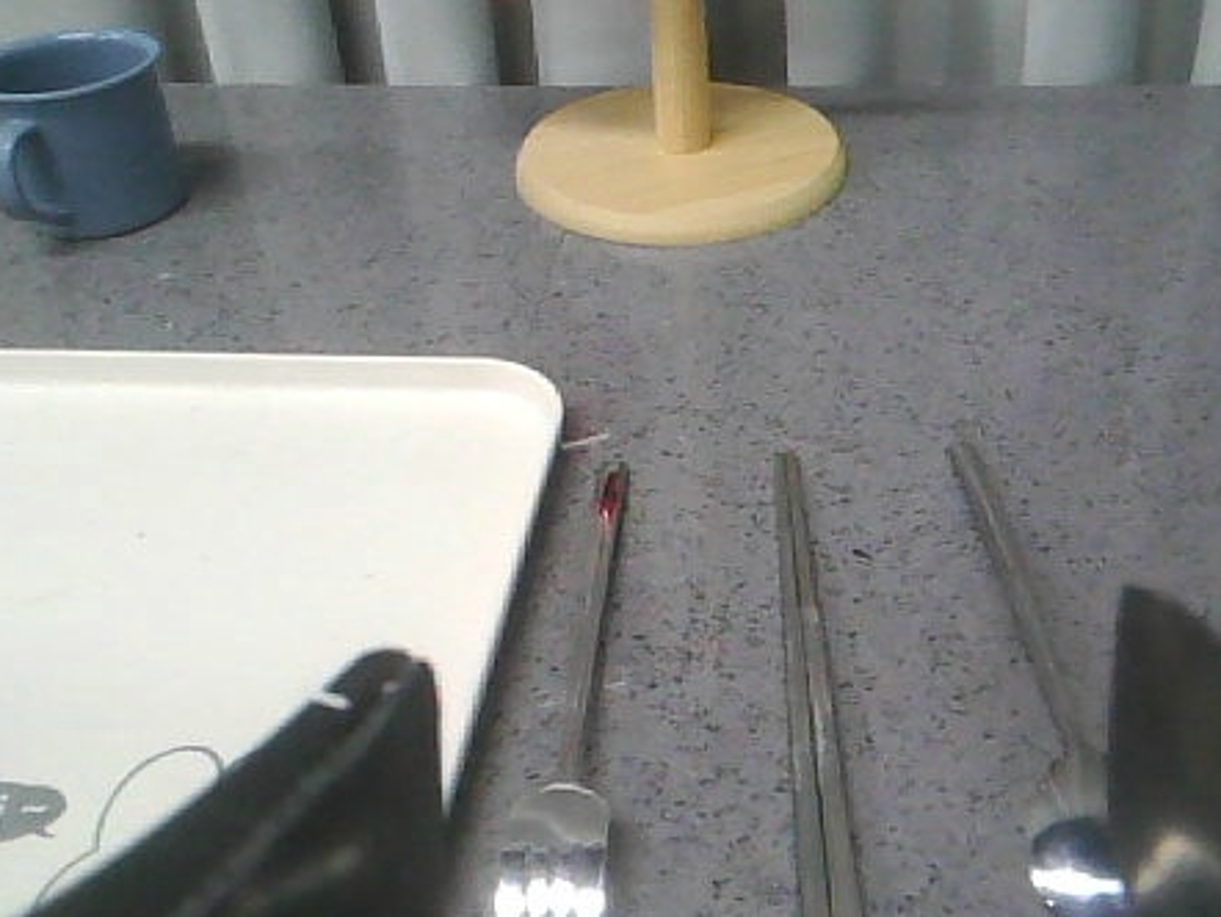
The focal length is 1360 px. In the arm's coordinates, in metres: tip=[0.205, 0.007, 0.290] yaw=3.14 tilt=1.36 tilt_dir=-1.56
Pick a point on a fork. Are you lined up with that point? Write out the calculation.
Fork: at (559, 827)
Where the gripper would land if lowered straight down: below the image
Error right in the image ~ -0.062 m
Error up in the image ~ 0.126 m
Image right, in the arm's axes = (cos(yaw), sin(yaw)) = (cos(3.14), sin(3.14)) = (-1.000, 0.002)
Image up, in the arm's axes = (-sin(yaw), cos(yaw)) = (-0.002, -1.000)
Move = error right * image right + error up * image up = -0.062 * (-1.000, 0.002) + 0.126 * (-0.002, -1.000) = (0.062, -0.126) m
Target = tip + move = (0.205, 0.007) + (0.062, -0.126) = (0.267, -0.119) m
Length of the move = sqrt(0.062**2 + (-0.126)**2) = 0.140 m
Lined up (within 0.02 m)? 0.140 >= 0.02, so no
